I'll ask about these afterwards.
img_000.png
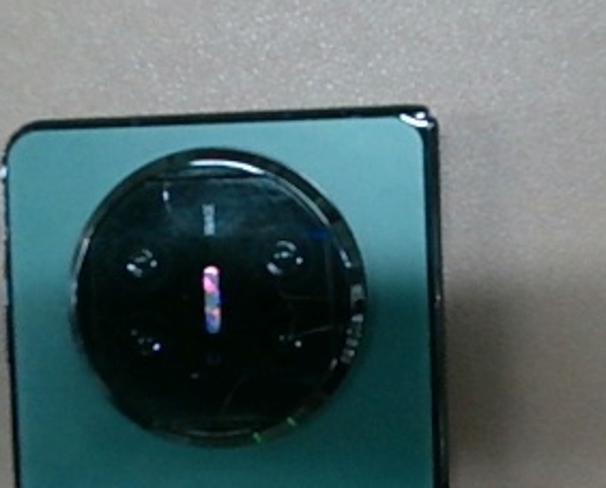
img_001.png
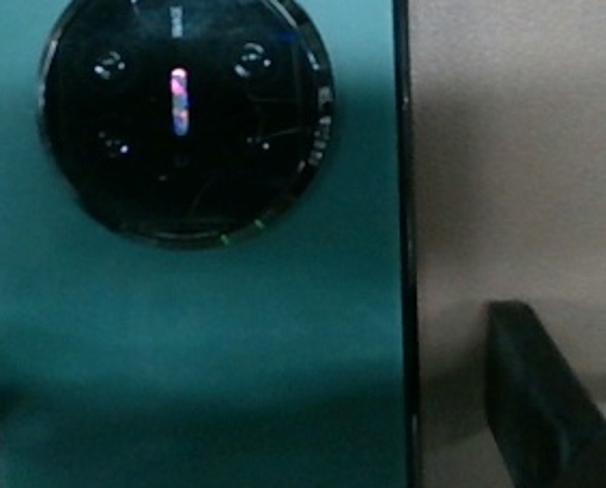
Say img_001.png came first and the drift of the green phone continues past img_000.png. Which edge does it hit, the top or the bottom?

The bottom.

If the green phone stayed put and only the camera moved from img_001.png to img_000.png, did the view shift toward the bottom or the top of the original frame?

The top.

